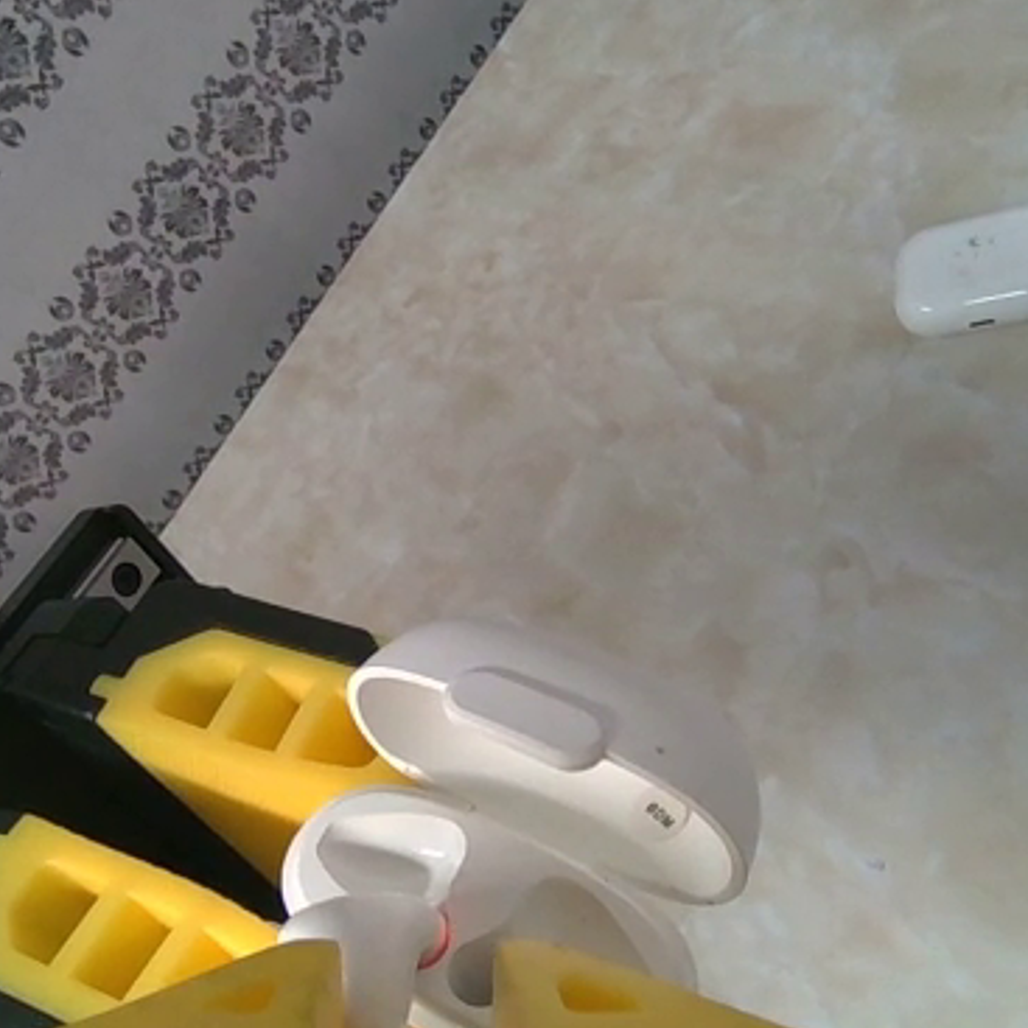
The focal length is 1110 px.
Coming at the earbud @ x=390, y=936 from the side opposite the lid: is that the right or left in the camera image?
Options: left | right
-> left
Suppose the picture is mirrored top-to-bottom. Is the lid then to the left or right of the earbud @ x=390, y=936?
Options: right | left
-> right
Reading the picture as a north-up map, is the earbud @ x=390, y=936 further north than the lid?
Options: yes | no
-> no
